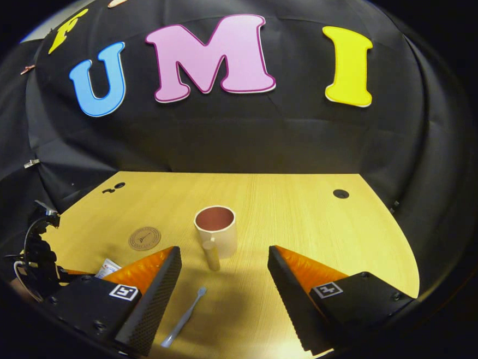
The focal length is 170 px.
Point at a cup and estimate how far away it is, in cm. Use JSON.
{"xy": [214, 219], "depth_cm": 33.7}
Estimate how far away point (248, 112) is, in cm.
47.0
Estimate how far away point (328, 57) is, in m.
0.320
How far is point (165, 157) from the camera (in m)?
0.635
